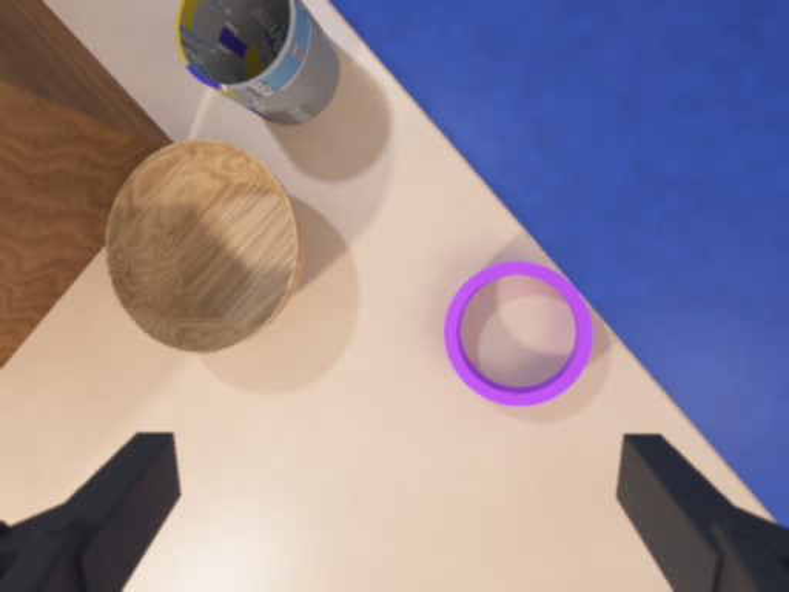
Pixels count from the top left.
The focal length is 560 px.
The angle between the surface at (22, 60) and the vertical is 0°.
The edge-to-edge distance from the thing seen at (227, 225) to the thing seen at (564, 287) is 10.0 cm.
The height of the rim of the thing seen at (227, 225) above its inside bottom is 5.3 cm.
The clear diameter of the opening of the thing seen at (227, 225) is 14.0 cm.
